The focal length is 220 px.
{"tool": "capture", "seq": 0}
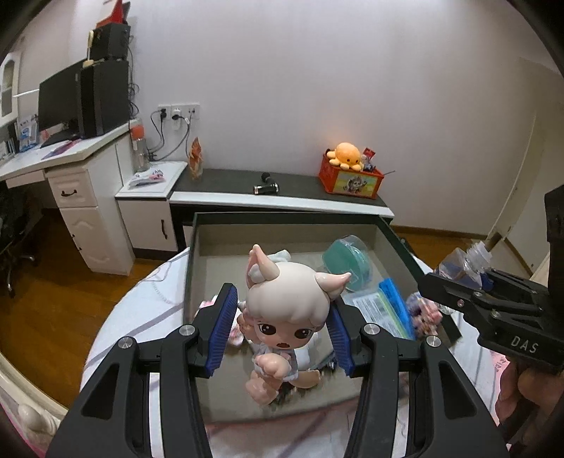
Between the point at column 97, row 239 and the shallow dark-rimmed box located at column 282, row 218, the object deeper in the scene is the point at column 97, row 239.
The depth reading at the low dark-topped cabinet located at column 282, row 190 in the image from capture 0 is 43.5 inches.
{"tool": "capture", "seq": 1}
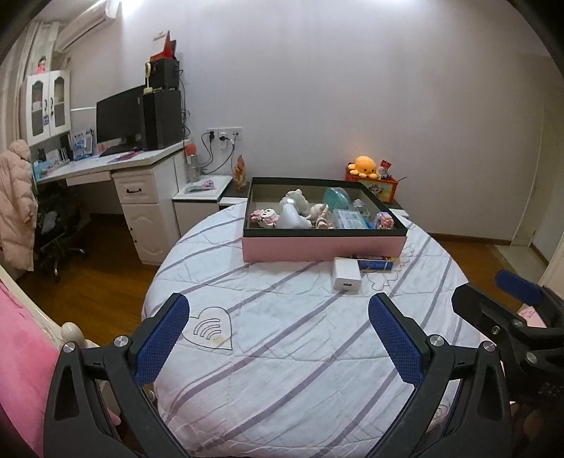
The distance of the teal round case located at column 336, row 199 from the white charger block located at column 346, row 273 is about 8.2 inches.
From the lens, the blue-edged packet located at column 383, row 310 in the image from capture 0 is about 8.4 inches away.
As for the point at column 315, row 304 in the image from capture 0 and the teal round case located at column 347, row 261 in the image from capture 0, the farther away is the teal round case located at column 347, row 261 in the image from capture 0.
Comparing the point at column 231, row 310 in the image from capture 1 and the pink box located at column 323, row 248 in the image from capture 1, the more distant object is the pink box located at column 323, row 248 in the image from capture 1.
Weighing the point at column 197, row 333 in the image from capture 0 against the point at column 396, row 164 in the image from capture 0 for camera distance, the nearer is the point at column 197, row 333 in the image from capture 0.
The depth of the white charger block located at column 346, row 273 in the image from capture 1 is 11.8 inches.
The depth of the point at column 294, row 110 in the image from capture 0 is 42.0 inches.
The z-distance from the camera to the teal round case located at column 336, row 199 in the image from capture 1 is 18.1 inches.
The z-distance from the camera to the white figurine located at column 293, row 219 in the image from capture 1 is 14.3 inches.
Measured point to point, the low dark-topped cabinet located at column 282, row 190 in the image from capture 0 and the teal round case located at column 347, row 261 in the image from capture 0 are 34.8 inches apart.
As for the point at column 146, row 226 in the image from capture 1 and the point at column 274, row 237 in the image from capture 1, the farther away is the point at column 146, row 226 in the image from capture 1.
